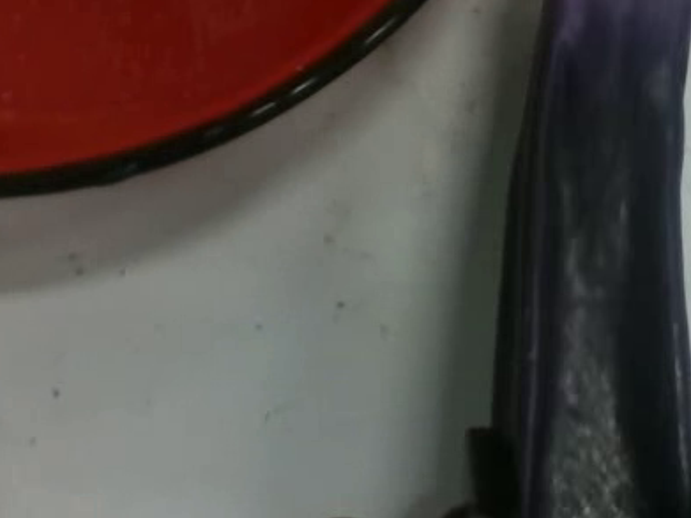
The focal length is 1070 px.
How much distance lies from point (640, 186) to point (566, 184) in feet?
0.040

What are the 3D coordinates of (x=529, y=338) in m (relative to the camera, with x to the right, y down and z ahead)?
(0.028, 0.012, 0.164)

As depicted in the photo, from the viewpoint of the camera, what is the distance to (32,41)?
0.256m

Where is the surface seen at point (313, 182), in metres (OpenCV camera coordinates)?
(-0.007, -0.017, 0.243)

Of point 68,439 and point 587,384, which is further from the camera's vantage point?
point 68,439

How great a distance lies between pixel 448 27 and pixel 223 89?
53 mm

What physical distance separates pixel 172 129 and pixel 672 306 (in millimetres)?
102

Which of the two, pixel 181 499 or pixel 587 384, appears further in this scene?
pixel 181 499

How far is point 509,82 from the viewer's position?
243mm

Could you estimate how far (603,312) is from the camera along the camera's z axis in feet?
0.541

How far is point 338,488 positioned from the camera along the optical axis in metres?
0.226

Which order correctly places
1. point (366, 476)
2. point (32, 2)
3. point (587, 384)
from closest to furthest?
point (587, 384)
point (366, 476)
point (32, 2)

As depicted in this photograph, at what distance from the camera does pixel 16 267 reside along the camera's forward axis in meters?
0.247

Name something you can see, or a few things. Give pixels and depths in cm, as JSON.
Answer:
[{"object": "long purple eggplant", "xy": [612, 276], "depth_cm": 16.7}, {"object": "red plate", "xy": [108, 30], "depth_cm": 25.5}]

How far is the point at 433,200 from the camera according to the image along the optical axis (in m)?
0.238

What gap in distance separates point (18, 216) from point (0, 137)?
0.064ft

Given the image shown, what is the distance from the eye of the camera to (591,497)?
0.503 feet

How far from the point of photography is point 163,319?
0.240m
